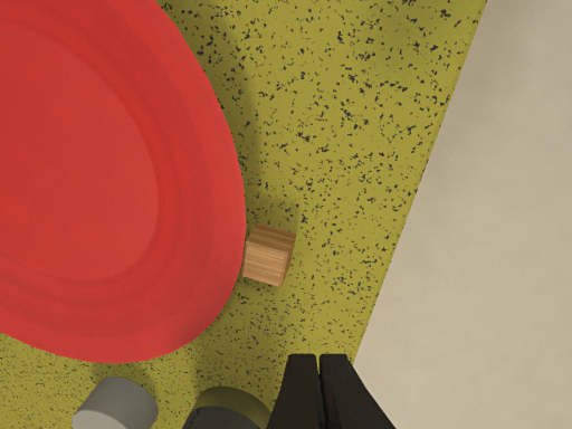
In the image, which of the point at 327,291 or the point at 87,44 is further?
the point at 327,291

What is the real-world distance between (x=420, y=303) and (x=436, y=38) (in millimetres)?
1112

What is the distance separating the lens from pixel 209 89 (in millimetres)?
155

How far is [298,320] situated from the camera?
0.729ft

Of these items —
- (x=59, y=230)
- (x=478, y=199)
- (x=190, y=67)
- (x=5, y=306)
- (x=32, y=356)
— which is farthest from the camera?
(x=478, y=199)

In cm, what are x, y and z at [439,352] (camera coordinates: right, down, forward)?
(45.7, 41.1, 122.4)

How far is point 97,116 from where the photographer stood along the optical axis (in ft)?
0.623

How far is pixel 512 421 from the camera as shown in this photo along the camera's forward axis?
1278mm

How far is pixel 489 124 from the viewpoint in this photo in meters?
0.906

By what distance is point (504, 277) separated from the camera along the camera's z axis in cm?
106.4

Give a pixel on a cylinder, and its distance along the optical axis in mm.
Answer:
(116,407), 266 mm

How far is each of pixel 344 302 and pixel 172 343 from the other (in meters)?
0.098

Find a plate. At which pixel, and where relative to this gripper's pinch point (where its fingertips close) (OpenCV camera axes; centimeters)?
(111, 182), offset (-9.6, -6.1, 8.9)

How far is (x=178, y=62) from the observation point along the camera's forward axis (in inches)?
6.07

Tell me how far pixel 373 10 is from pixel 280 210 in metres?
0.091

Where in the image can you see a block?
[268,255]

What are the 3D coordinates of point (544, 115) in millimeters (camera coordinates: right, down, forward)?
(548, -210, 872)

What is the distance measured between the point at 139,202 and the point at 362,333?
0.438ft

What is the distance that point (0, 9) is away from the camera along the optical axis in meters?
0.175

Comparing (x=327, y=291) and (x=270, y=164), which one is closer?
(x=270, y=164)
